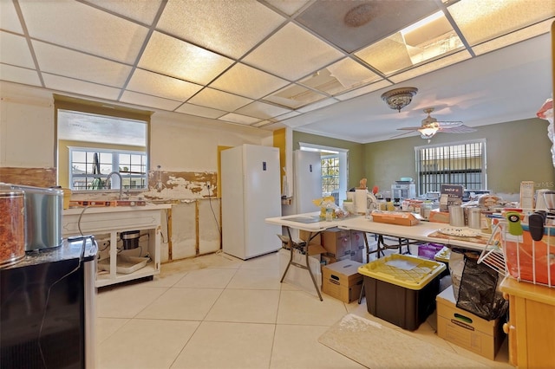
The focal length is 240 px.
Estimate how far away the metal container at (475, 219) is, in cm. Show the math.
Edge pixels: (474, 207), (474, 228)
Actual size ≈ 17.6 cm
Size in pixels = 228 − 207 = 21 px
Depth = focal length × actual size ÷ size in pixels = 240 × 17.6 ÷ 21 = 201.1 cm
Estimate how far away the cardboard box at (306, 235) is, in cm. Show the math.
Edge pixels: (299, 235), (321, 239)
Actual size ≈ 28.3 cm
Size in pixels = √((321 − 299)² + (239 − 235)²) = 22 px
Depth = focal length × actual size ÷ size in pixels = 240 × 28.3 ÷ 22 = 308.7 cm
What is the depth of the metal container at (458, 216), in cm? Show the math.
Edge pixels: (457, 205), (457, 226)
Actual size ≈ 18.7 cm
Size in pixels = 226 − 205 = 21 px
Depth = focal length × actual size ÷ size in pixels = 240 × 18.7 ÷ 21 = 213.7 cm
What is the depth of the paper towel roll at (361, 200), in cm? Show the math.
Edge pixels: (361, 188), (360, 213)
Actual size ≈ 30.9 cm
Size in pixels = √((361 − 360)² + (213 − 188)²) = 25 px
Depth = focal length × actual size ÷ size in pixels = 240 × 30.9 ÷ 25 = 296.6 cm
